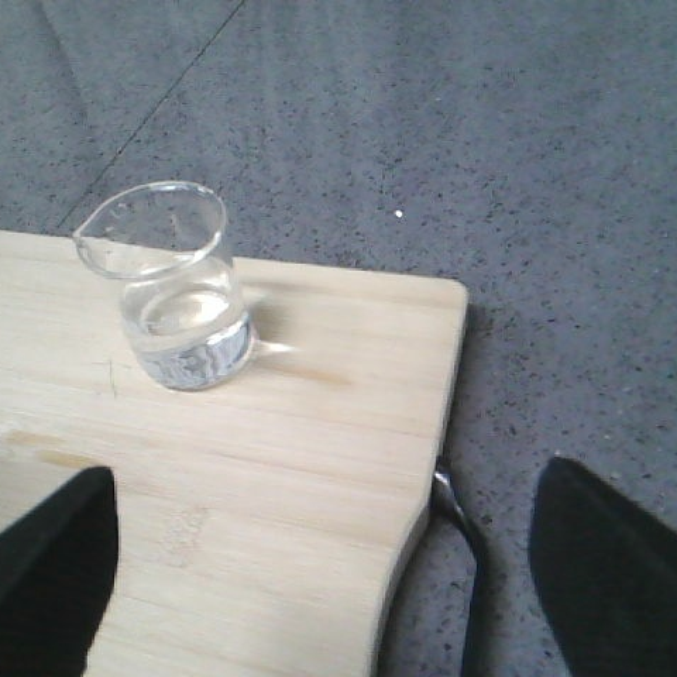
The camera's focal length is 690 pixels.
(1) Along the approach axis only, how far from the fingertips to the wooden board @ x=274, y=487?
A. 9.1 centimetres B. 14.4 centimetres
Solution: A
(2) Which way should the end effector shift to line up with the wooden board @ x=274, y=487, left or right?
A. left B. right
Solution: A
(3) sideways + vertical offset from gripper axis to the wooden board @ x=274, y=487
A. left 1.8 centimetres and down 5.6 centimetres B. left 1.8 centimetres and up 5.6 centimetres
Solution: A
